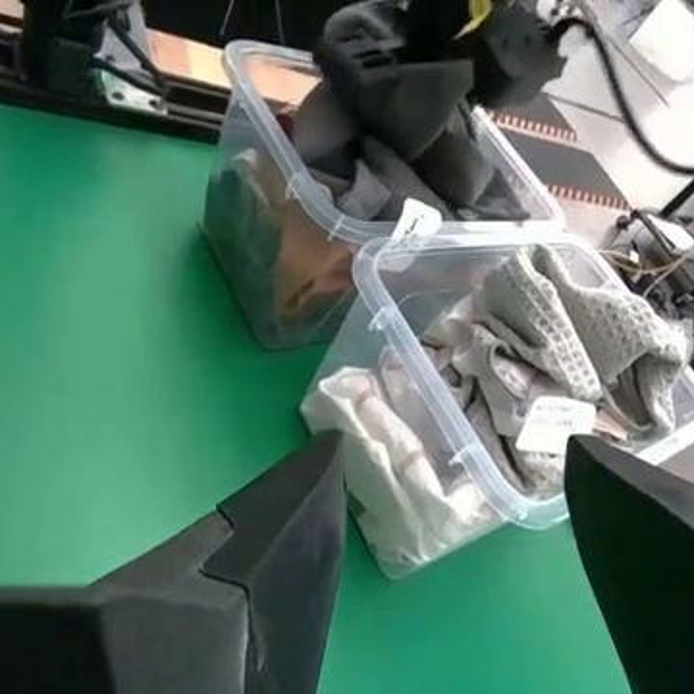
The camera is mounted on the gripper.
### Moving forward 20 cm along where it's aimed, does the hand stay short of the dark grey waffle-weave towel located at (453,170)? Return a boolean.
True

